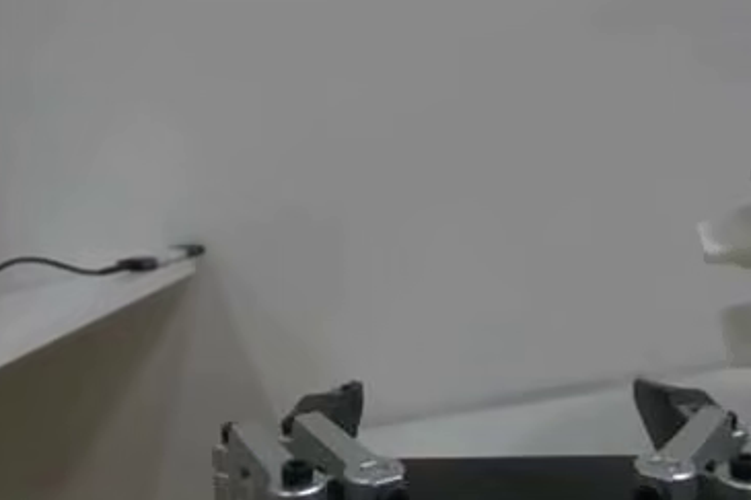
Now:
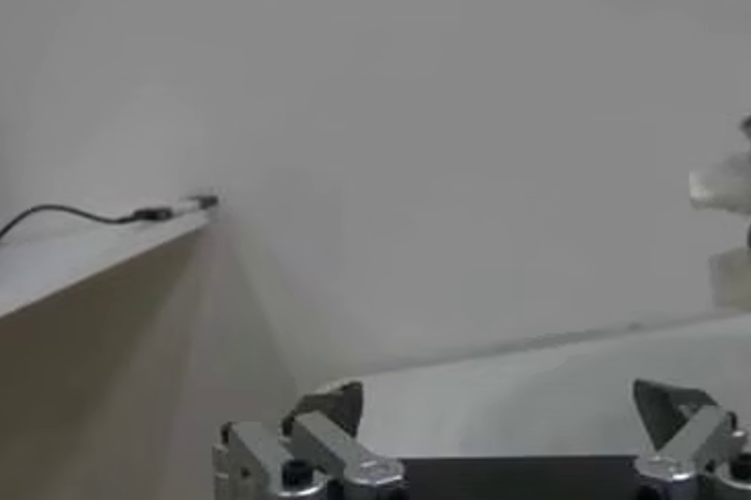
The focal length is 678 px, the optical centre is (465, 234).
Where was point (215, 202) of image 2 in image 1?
[202, 251]
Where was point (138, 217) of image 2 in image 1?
[121, 267]
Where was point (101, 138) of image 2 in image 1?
[85, 185]
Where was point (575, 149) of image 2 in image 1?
[573, 194]
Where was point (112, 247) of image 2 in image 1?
[92, 301]
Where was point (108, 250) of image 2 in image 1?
[87, 303]
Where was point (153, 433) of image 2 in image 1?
[134, 492]
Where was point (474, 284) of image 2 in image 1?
[470, 334]
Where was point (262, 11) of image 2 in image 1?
[252, 56]
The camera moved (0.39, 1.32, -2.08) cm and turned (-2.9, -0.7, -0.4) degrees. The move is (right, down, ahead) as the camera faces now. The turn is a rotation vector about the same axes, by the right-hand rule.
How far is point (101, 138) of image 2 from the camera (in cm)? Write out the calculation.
Same point in image 1: (85, 185)
Lens distortion: small
Without the rotation = (85, 185) rotated by (2.9, 0.7, 0.4) degrees = (94, 148)
Disparity in y = 148 − 138 = 10 px
Pixels from centre = 148 − 234 = -86 px
Depth = (focal length × move down − pixels from centre × move ahead) / disparity = (678 × 1.32 − (-86) × (-2.08)) / 10 = (894.96 − 178.88) / 10 = 716.08 / 10 = 71.6 cm
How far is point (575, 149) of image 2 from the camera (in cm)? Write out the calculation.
Same point in image 1: (573, 194)
Lens distortion: small
Without the rotation = (573, 194) rotated by (2.9, 0.7, 0.4) degrees = (582, 160)
Disparity in y = 160 − 149 = 11 px
Pixels from centre = 160 − 234 = -74 px
Depth = (focal length × move down − pixels from centre × move ahead) / disparity = (678 × 1.32 − (-74) × (-2.08)) / 11 = (894.96 − 153.92) / 11 = 741.04 / 11 = 67.4 cm
